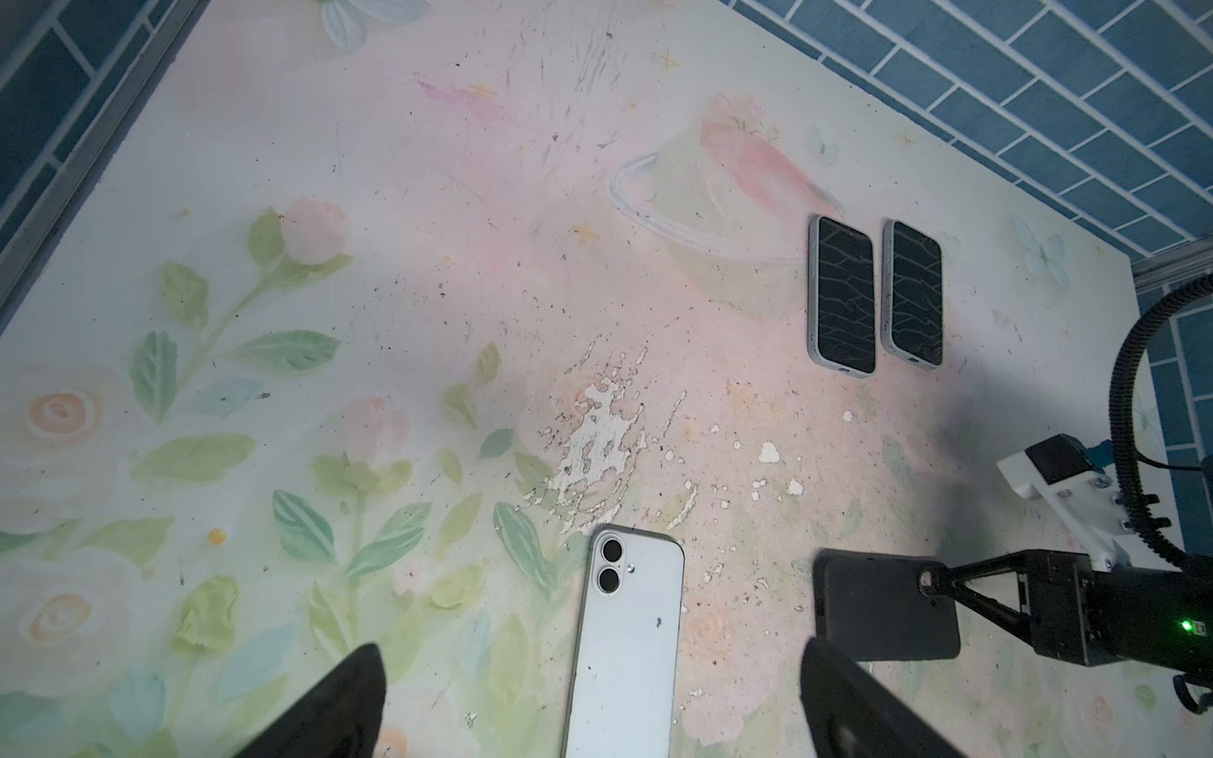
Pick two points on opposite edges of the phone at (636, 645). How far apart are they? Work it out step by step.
Real size ≈ 7.1 cm
Endpoints: (577, 640), (677, 650)
Size in the image = √((677 − 577)² + (650 − 640)²) = 100 px
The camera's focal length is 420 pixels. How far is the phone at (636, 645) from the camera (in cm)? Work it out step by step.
Depth = focal length × real size ÷ size in the image = 420 × 7.1 ÷ 100 = 29.8 cm
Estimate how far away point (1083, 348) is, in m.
0.548
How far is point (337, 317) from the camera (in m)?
0.279
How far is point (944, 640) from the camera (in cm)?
37.1
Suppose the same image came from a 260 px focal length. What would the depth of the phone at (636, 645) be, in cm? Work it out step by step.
Depth = focal length × real size ÷ size in the image = 260 × 7.1 ÷ 100 = 18.5 cm
